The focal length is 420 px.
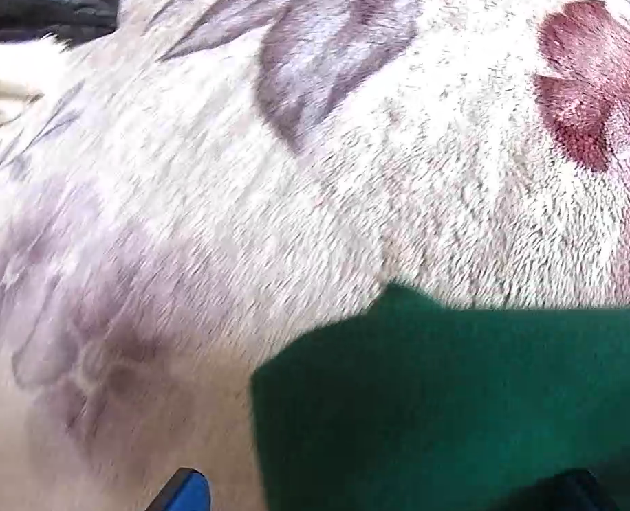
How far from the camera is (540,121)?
21.3 centimetres

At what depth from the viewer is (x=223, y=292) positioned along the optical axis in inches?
7.95

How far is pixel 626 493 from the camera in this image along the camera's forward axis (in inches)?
3.50

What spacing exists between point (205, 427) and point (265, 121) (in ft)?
0.564

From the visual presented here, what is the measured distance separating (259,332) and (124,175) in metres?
0.147

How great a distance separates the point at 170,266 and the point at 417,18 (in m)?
0.237

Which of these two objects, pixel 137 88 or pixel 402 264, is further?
pixel 137 88

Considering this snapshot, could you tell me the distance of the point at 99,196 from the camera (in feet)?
0.823

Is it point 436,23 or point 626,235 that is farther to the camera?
point 436,23

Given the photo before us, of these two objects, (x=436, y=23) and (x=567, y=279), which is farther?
(x=436, y=23)

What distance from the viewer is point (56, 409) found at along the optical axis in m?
0.197

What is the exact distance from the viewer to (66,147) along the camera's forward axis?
28.5 cm

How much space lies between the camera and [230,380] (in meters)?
0.183

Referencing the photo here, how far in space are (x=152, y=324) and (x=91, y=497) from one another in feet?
0.322

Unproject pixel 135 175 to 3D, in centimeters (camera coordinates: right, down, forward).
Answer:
(-11.3, -5.5, 25.0)

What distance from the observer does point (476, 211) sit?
196mm

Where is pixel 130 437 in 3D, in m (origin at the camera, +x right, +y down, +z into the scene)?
(-0.095, 0.084, 0.181)

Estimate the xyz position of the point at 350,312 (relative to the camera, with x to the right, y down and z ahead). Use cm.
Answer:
(1.6, 2.5, 18.5)

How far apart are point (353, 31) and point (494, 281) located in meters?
0.203

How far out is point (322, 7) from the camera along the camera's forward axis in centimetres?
29.2

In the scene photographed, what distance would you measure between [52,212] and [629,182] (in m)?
0.364
